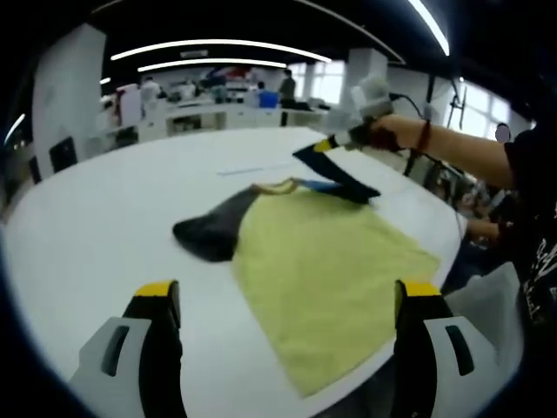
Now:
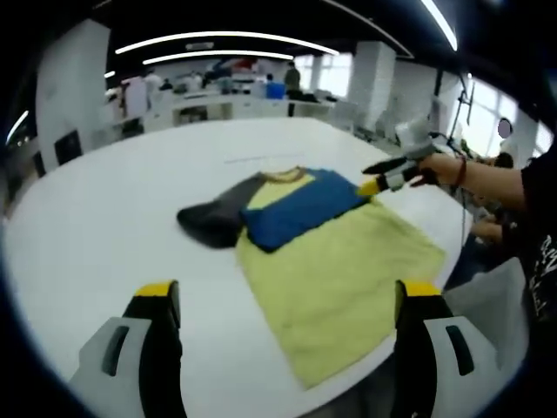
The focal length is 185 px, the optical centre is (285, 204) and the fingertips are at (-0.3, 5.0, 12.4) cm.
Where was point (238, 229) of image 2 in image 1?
[234, 242]
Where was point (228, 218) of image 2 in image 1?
[223, 230]
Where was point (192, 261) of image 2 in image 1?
[189, 275]
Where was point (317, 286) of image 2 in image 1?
[312, 297]
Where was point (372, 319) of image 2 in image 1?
[368, 326]
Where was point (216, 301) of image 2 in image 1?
[213, 314]
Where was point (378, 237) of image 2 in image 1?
[371, 246]
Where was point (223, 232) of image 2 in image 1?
[218, 245]
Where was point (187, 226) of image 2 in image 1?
[183, 240]
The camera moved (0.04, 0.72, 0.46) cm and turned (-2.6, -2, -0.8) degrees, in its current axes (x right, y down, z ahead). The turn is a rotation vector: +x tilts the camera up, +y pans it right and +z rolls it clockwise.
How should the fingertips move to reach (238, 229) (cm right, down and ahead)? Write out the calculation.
Same point in image 1: (234, 242)
Lens distortion: small
Corrected for the turn = (234, 242) rotated by (2.6, 2, 0.8) degrees = (241, 232)
Shift in x = 241 - 238 = 3 px, too small to triangulate
Estimated depth ~ 28.1 cm
Right of the camera ~ -7.3 cm
Down from the camera ~ 3.9 cm
Offset = (right, down, depth) - fingertips = (-7.3, 3.9, 28.1) - (-0.3, 5.0, 12.4) = (-7.0, -1.1, 15.7) cm
Between the fingers? no
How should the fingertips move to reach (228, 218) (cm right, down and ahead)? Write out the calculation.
Same point in image 1: (223, 230)
Lens distortion: small
Corrected for the turn = (223, 230) rotated by (2.6, 2, 0.8) degrees = (230, 220)
Shift in x = 230 - 228 = 2 px, too small to triangulate
Estimated depth ~ 27.9 cm
Right of the camera ~ -8.9 cm
Down from the camera ~ 2.1 cm
Offset = (right, down, depth) - fingertips = (-8.9, 2.1, 27.9) - (-0.3, 5.0, 12.4) = (-8.6, -2.9, 15.5) cm
Between the fingers? no
